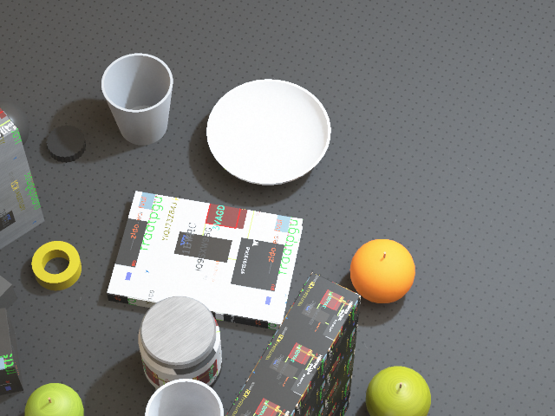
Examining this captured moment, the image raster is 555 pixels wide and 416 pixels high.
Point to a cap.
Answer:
(66, 143)

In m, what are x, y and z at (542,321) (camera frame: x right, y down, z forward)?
(0.302, 0.130, 1.645)

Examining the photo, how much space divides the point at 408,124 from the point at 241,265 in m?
0.289

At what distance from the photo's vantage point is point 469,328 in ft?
5.384

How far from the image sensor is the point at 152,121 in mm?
1712

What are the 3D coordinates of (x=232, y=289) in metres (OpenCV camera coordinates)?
(-0.051, 0.093, 1.646)

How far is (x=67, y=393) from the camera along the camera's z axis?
154.6cm

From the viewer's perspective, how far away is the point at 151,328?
5.041 feet

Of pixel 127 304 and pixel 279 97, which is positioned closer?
pixel 127 304

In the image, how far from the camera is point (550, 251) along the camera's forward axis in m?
1.690

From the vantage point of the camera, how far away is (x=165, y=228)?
168.6 cm

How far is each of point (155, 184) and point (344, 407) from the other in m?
0.370

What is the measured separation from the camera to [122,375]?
5.292ft

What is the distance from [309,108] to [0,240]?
1.321ft

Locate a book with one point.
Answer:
(207,258)

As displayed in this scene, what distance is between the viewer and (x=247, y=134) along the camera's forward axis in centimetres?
176.7

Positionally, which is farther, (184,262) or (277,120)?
(277,120)

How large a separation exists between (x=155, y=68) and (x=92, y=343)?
34.0 centimetres
